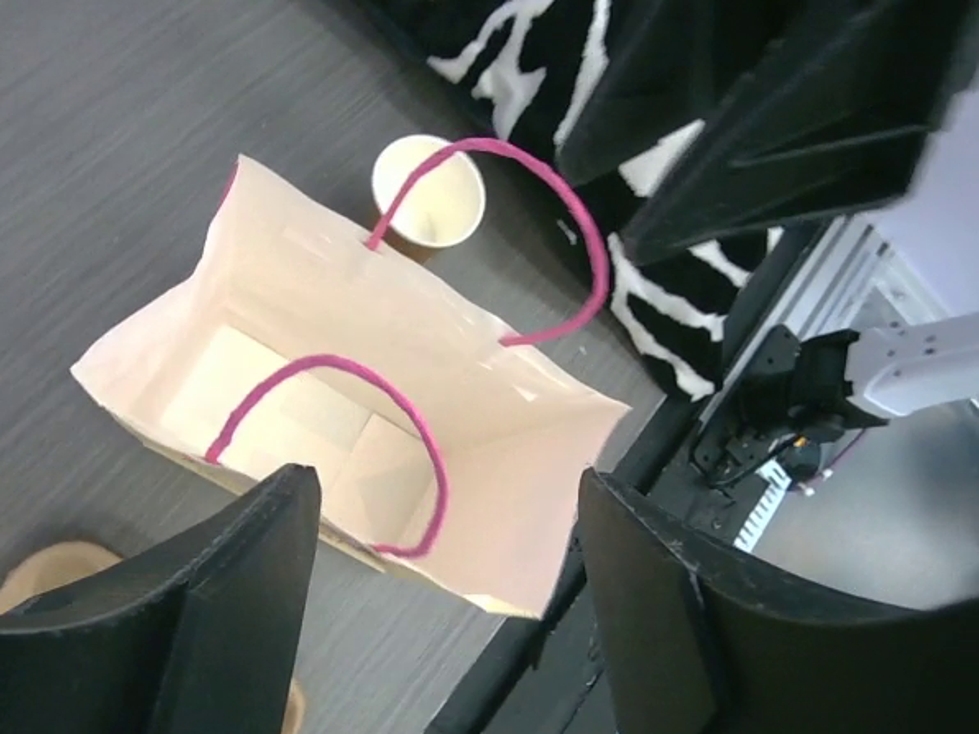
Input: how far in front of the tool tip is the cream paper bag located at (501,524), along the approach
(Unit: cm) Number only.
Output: 8.9
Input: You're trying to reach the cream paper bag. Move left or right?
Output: right
